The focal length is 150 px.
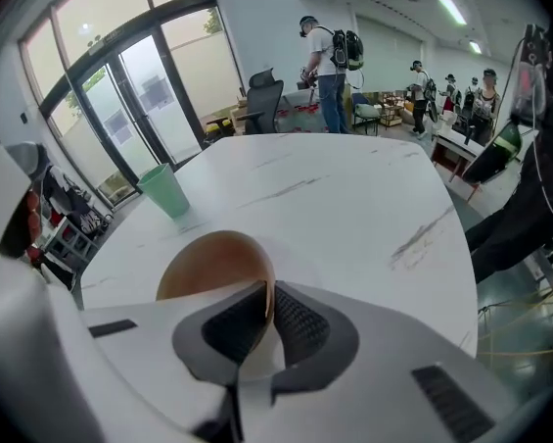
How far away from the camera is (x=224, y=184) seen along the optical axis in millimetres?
302

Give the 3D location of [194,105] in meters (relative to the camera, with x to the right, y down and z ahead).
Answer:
(-1.319, -1.835, 1.760)

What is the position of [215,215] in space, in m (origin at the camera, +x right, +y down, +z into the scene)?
(-0.106, -0.010, 0.245)

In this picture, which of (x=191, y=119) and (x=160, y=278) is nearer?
(x=160, y=278)

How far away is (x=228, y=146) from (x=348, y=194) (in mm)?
434

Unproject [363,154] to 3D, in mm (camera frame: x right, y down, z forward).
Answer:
(195, -146, 281)

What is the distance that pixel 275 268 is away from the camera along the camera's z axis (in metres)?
0.169

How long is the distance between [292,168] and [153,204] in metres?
0.371

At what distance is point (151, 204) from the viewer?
1.071 feet

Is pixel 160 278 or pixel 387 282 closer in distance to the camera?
pixel 387 282

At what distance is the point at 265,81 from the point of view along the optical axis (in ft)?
3.559

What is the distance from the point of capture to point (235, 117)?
1.688 m

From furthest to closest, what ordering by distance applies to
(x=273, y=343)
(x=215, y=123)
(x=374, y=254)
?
(x=215, y=123) → (x=374, y=254) → (x=273, y=343)

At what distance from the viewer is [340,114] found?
1516mm

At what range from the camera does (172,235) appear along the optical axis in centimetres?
23.4

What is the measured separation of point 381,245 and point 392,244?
0.016 meters

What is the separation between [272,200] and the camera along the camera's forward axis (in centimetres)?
24.1

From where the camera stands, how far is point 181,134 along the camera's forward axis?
2000 millimetres

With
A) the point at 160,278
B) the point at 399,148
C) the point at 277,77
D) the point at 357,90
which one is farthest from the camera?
the point at 357,90

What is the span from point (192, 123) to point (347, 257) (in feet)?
9.251

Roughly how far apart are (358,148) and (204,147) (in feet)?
8.954

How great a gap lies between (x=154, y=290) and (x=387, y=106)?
14.724 ft

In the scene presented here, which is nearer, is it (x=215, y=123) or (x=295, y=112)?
(x=215, y=123)
